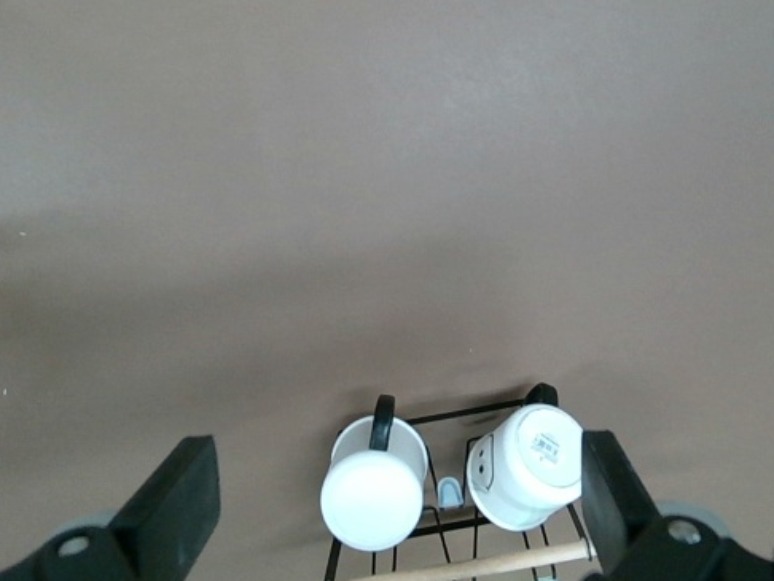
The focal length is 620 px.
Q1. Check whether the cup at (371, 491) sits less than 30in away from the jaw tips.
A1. yes

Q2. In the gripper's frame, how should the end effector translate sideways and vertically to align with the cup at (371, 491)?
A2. 1.8in left, 8.3in down

